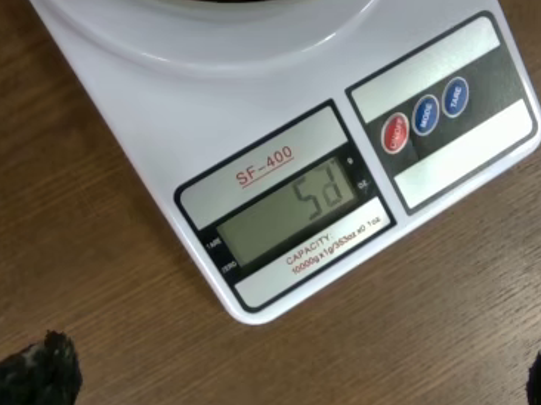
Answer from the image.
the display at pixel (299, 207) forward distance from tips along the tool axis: 9 cm
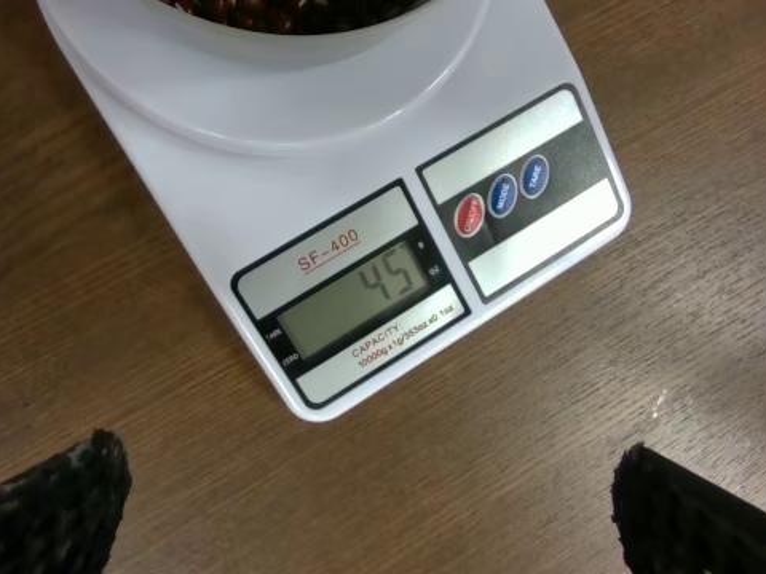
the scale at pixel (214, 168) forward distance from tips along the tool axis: 9 cm
